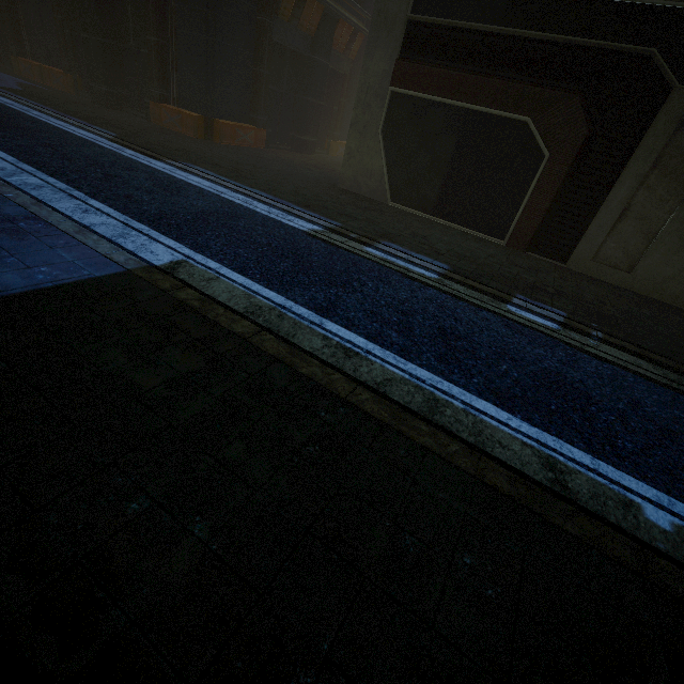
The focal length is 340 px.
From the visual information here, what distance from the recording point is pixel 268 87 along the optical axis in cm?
1573

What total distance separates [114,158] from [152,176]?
5.40 feet

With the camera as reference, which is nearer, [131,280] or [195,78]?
[131,280]

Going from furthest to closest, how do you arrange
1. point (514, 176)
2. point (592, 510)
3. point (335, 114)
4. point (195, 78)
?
1. point (335, 114)
2. point (195, 78)
3. point (514, 176)
4. point (592, 510)

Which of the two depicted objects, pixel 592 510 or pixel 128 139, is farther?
pixel 128 139

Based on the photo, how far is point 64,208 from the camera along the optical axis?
17.9ft

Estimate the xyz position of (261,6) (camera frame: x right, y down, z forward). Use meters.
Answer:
(-3.30, -13.70, 13.98)

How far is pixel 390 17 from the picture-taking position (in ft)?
32.8

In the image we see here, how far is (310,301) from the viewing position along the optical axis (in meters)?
4.66

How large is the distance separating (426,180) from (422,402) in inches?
390

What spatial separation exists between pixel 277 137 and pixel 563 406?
19144 mm

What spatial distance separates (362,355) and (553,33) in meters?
10.4

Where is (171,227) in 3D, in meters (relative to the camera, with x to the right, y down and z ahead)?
(-2.88, -1.94, 5.77)

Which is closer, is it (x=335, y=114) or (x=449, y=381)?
(x=449, y=381)

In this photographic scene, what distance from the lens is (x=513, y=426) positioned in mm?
3426

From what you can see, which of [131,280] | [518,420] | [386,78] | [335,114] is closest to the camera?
[518,420]

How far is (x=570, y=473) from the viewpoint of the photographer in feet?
10.0

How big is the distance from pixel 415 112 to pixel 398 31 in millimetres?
2163

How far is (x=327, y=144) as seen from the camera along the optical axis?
21.3m

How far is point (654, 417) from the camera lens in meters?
4.21

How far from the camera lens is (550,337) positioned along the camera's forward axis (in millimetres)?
5559

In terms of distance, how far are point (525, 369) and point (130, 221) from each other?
20.9 ft

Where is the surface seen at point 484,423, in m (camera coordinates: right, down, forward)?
(1.40, 0.80, 3.37)
